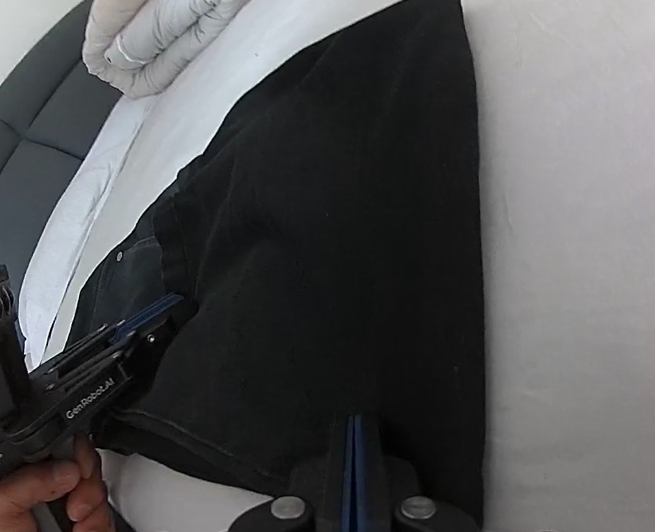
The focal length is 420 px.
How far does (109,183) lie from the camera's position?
3.667ft

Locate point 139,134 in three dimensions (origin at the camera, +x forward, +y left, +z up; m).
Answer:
(1.109, 0.551, 0.397)

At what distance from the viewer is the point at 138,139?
106.1 centimetres

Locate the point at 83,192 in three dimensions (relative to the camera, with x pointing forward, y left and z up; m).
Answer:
(1.144, 0.760, 0.248)

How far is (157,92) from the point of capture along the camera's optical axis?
1.19 meters

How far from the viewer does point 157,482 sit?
7.56 inches

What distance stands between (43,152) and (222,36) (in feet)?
2.98

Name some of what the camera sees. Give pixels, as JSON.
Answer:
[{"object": "pants", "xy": [342, 226]}]

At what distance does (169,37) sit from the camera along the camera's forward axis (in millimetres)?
969

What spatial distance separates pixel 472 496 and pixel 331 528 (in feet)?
0.14

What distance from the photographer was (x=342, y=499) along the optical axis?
7.5 cm

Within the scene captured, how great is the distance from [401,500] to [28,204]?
1.58 m

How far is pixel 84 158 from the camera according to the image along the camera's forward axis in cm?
134.9

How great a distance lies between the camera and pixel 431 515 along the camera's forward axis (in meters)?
0.07

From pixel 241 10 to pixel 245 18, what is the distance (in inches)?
7.44
